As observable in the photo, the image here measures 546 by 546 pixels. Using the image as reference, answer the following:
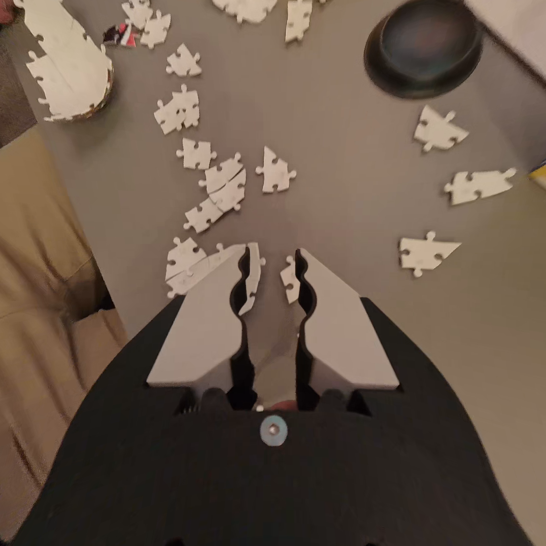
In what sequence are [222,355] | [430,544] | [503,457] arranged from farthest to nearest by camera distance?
[503,457], [222,355], [430,544]

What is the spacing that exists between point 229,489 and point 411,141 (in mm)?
243

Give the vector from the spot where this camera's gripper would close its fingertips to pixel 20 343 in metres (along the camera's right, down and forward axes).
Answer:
(-0.264, 0.089, 0.087)

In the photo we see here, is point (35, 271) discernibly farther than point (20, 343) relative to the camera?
Yes

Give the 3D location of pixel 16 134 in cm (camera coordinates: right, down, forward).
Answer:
(-132.0, -71.5, 118.1)

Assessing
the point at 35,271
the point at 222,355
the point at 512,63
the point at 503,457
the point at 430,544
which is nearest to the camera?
the point at 430,544

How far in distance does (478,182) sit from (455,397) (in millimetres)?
188

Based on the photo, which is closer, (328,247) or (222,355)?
(222,355)

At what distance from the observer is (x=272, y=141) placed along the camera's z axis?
21.1cm

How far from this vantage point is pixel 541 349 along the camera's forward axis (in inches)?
6.30

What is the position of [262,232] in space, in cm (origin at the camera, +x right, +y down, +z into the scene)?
(-0.9, -3.6, 20.3)

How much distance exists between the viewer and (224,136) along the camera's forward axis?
219mm

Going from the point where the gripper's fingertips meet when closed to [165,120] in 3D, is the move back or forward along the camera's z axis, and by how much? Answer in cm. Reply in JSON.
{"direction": "forward", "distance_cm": 7.6}

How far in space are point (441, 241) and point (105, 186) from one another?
0.315 metres

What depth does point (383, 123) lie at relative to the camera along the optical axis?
195 millimetres

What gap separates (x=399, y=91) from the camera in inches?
7.58

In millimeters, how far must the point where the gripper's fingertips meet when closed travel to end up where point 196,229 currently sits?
94

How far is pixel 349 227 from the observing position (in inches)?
7.53

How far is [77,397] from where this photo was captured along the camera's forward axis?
23.3 centimetres

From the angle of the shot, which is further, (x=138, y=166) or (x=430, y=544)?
(x=138, y=166)

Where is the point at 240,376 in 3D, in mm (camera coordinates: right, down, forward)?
(-11, 34, 75)

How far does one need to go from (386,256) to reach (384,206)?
4.2 centimetres

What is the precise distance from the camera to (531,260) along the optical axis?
0.167 metres

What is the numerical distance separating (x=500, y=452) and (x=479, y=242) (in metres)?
0.147

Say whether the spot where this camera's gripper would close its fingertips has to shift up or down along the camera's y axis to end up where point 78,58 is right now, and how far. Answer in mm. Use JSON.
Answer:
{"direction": "up", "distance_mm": 211}

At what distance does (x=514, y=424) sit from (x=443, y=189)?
175 mm

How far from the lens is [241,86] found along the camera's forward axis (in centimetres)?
22.1
